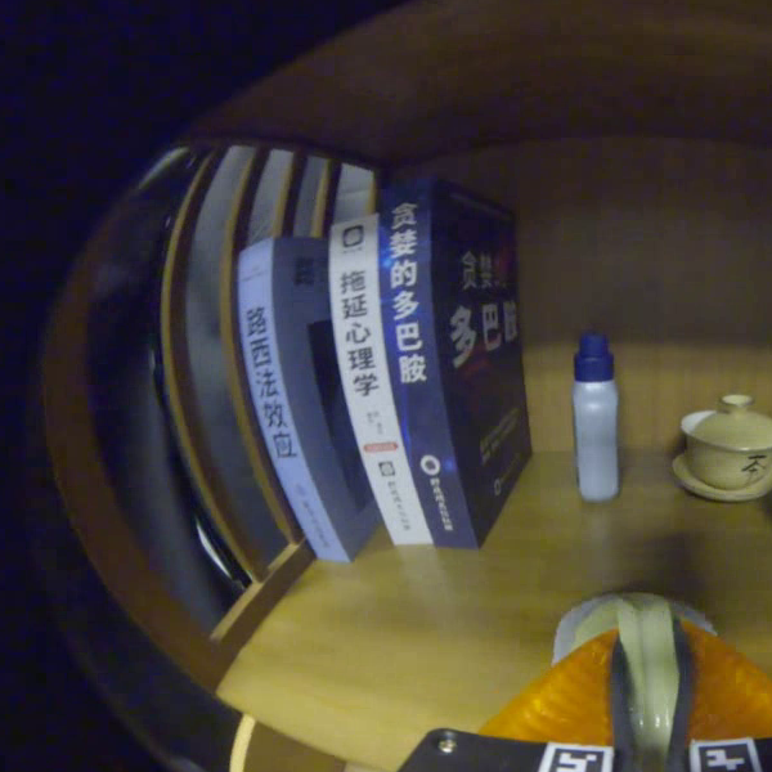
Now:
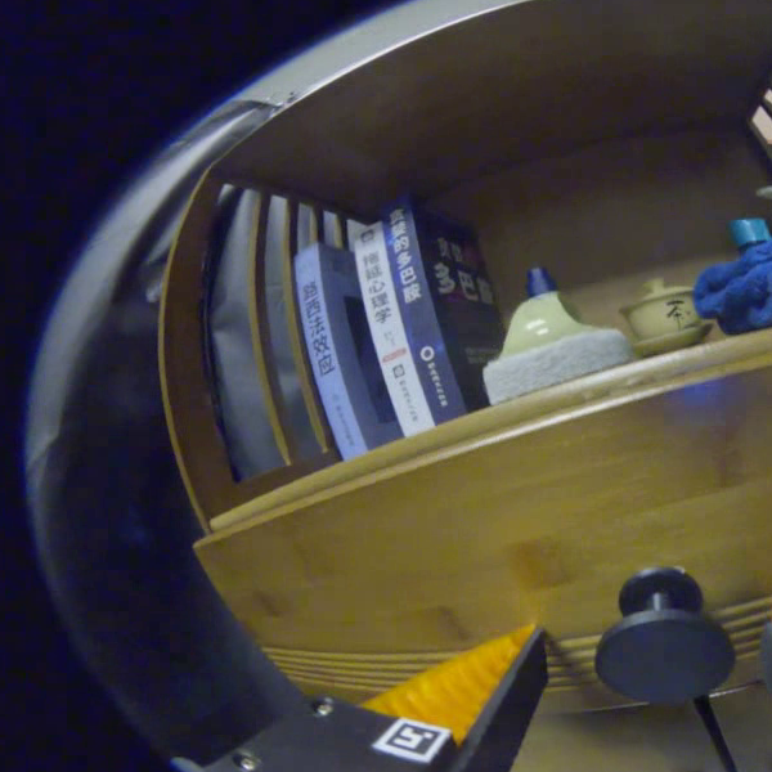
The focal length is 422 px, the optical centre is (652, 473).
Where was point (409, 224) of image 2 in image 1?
[422, 236]
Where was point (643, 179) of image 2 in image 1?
[765, 216]
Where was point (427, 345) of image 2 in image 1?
[431, 454]
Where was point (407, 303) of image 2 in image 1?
[404, 382]
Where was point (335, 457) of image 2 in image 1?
[307, 555]
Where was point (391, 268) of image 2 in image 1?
[384, 311]
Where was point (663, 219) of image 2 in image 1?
[766, 281]
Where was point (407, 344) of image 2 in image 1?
[401, 440]
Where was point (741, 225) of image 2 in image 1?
out of view
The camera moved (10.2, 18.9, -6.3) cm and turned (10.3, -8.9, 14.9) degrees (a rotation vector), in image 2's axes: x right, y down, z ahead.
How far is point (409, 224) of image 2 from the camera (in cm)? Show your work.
In image 1: (422, 236)
Lens distortion: too large to triangulate
Estimated depth: about 28.1 cm
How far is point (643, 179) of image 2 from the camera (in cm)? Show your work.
In image 1: (765, 216)
Lens distortion: too large to triangulate
Estimated depth: about 41.7 cm
